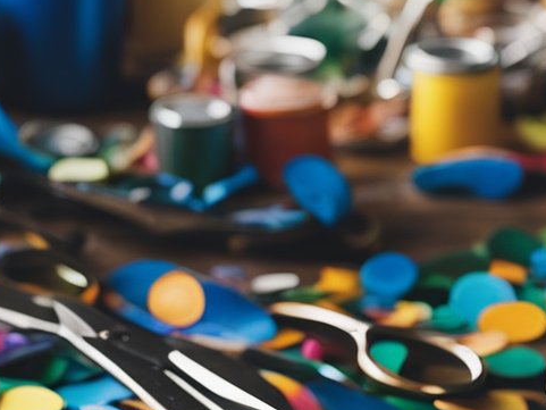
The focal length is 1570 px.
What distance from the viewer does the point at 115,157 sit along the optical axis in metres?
0.82

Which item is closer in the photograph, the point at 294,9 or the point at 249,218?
the point at 249,218

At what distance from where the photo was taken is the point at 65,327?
601 mm

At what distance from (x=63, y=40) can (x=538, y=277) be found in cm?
32

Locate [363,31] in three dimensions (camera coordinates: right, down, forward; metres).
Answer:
(0.05, -0.10, 0.94)

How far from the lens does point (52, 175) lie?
0.79 m

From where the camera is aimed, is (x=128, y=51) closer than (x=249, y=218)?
No

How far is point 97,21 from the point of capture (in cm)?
88

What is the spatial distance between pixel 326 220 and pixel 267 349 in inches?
4.4

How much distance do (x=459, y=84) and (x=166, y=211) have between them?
0.61 feet

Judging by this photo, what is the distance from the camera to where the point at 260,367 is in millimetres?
603

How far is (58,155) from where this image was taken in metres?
0.83

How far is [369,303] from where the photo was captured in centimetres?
68

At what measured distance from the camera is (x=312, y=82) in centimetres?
83

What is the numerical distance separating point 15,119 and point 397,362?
35 cm

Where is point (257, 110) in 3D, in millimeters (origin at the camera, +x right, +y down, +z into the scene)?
(-8, -47, 786)

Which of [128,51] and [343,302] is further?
[128,51]

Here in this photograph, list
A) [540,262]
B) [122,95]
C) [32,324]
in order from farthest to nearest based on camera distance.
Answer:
[122,95] → [540,262] → [32,324]

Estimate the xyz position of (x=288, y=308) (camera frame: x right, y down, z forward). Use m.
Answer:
(0.01, 0.04, 0.64)

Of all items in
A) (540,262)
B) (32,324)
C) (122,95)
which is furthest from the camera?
(122,95)

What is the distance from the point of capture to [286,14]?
0.93 metres

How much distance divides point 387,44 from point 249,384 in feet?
1.34

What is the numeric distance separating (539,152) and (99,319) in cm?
33
